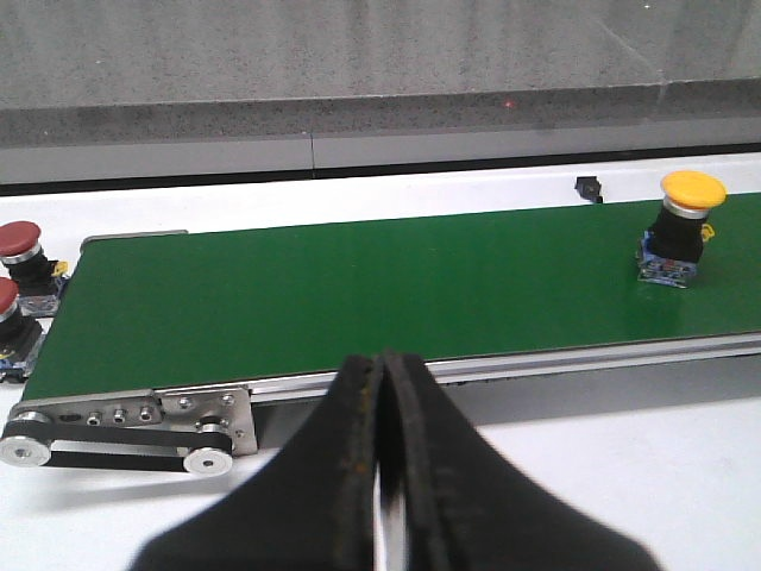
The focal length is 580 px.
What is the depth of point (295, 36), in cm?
71.4
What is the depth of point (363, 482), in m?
0.07
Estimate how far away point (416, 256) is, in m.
0.43
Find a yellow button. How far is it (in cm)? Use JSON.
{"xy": [691, 189], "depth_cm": 38.4}
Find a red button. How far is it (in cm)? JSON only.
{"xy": [19, 234], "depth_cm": 44.0}
